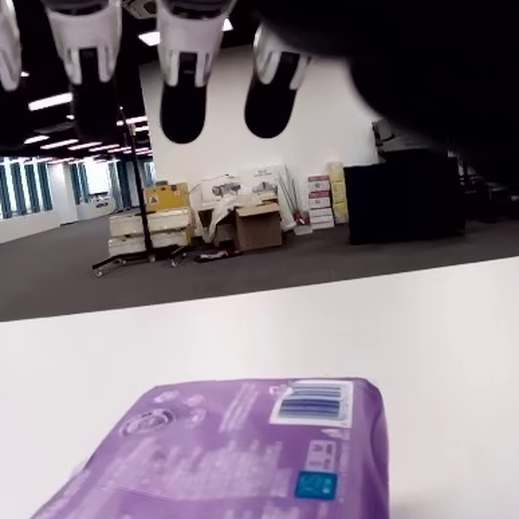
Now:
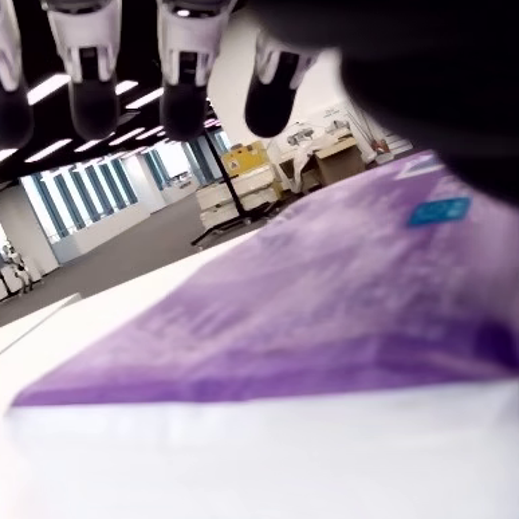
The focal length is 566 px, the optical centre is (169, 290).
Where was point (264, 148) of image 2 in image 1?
[188, 191]
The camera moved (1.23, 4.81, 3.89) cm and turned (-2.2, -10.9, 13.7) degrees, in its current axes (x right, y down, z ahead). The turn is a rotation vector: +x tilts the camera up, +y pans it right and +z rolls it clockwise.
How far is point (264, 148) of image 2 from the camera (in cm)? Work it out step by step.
Match in image 1: (188, 191)
Lens distortion: too large to triangulate
Estimated depth ≈ 548.4 cm
